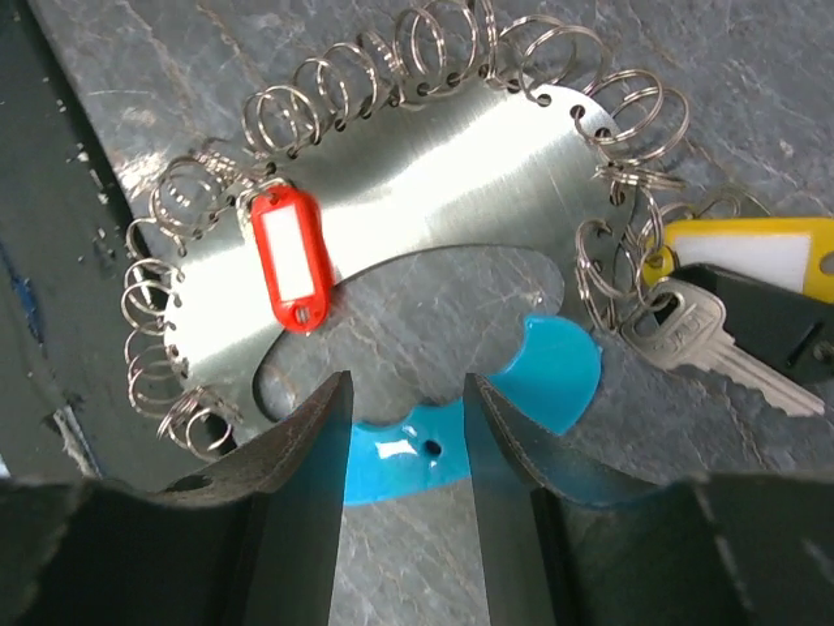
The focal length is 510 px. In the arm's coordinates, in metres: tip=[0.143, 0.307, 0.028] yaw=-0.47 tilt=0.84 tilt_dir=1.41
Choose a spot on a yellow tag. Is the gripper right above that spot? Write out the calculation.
Yellow tag: at (786, 253)
Spot straight below the gripper: (425, 374)
Error right in the image ≈ 0.097 m
Error up in the image ≈ 0.037 m
Image right, in the arm's axes = (cos(yaw), sin(yaw)) = (cos(-0.47), sin(-0.47)) = (0.892, -0.453)
Image up, in the arm's axes = (-sin(yaw), cos(yaw)) = (0.453, 0.892)
Move = error right × image right + error up × image up = 0.097 × (0.892, -0.453) + 0.037 × (0.453, 0.892) = (0.103, -0.011) m
Goal = tip + move = (0.143, 0.307) + (0.103, -0.011) = (0.246, 0.296) m
Distance to move = √(0.103² + (-0.011)²) = 0.104 m
Lined up (within 0.02 m)? 0.104 ≥ 0.02, so no
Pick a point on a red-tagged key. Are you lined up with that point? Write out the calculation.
Red-tagged key: at (284, 214)
Spot straight below the gripper: (425, 374)
Error right in the image ≈ -0.046 m
Error up in the image ≈ 0.052 m
Image right, in the arm's axes = (cos(yaw), sin(yaw)) = (cos(-0.47), sin(-0.47)) = (0.892, -0.453)
Image up, in the arm's axes = (-sin(yaw), cos(yaw)) = (0.453, 0.892)
Move = error right × image right + error up × image up = -0.046 × (0.892, -0.453) + 0.052 × (0.453, 0.892) = (-0.017, 0.067) m
Goal = tip + move = (0.143, 0.307) + (-0.017, 0.067) = (0.126, 0.374) m
Distance to move = √((-0.017)² + 0.067²) = 0.069 m
Lined up (within 0.02 m)? 0.069 ≥ 0.02, so no
